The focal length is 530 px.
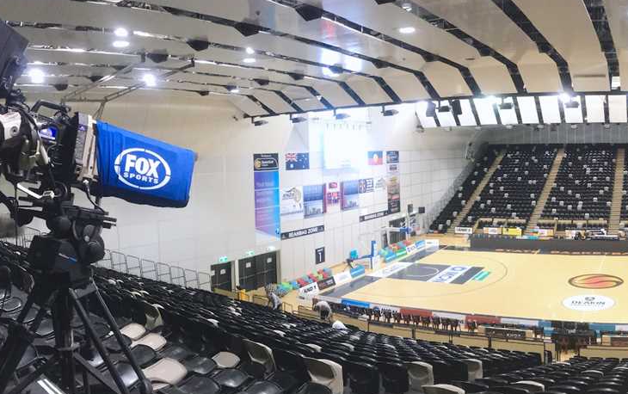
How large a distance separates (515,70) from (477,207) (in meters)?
24.9

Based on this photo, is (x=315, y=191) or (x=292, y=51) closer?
(x=292, y=51)

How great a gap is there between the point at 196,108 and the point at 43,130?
18.9 meters

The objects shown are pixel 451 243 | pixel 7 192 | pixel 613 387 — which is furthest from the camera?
pixel 451 243

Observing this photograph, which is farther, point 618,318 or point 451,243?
point 451,243

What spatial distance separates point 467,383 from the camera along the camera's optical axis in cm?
637

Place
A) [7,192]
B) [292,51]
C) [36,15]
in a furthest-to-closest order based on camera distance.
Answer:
[7,192] → [292,51] → [36,15]

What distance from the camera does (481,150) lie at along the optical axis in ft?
145

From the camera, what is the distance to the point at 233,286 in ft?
75.6

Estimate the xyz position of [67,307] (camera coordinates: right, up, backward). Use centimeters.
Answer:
(-131, -59, -283)

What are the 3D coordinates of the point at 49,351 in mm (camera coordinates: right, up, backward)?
(-2332, -1362, -4714)

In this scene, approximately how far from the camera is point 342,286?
23983 mm

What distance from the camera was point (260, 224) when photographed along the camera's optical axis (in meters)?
24.1

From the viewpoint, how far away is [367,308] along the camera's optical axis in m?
18.6

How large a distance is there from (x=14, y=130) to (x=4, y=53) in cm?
50

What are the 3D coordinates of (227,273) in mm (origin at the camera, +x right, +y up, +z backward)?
(-3722, -3320, -22903)

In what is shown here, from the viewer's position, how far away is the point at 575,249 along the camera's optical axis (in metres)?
28.5

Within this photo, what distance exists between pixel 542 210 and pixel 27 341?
35.8 meters

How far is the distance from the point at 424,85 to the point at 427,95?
1.72 ft

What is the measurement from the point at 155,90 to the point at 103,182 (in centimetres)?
1576

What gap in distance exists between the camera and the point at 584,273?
77.4 ft

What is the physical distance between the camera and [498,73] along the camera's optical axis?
1319cm

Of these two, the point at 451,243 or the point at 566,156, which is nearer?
the point at 451,243
